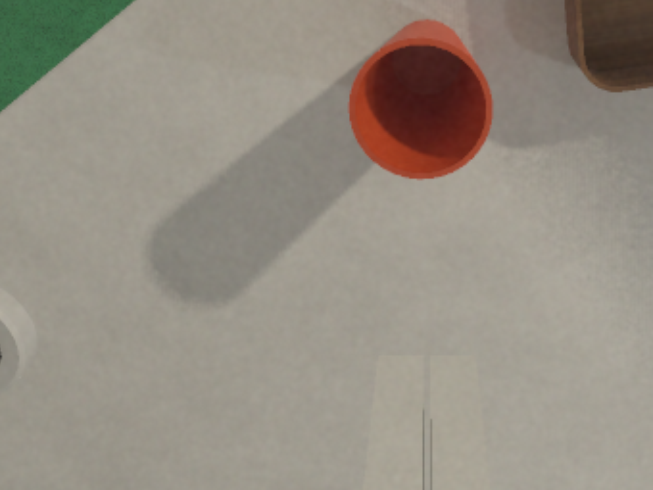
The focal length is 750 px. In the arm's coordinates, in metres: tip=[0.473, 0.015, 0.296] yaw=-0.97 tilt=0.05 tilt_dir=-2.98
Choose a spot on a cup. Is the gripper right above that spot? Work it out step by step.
Cup: pixel (421, 102)
Spot straight below the gripper: (440, 34)
Gap right in the picture ≈ -0.010 m
Gap up in the picture ≈ -0.036 m
Picture right, in the arm's axes = (cos(yaw), sin(yaw)) = (cos(-0.97), sin(-0.97)) = (0.565, -0.825)
Picture up, in the arm's axes = (-sin(yaw), cos(yaw)) = (0.825, 0.565)
Move = gap right · picture right + gap up · picture up = -0.010 · (0.565, -0.825) + (-0.036) · (0.825, 0.565) = (-0.035, -0.012) m
New position = tip + move = (0.473, 0.015) + (-0.035, -0.012) = (0.438, 0.003) m
Distance to move = √((-0.035)² + (-0.012)²) = 0.037 m
Lined up (within 0.02 m)? 0.037 ≥ 0.02, so no
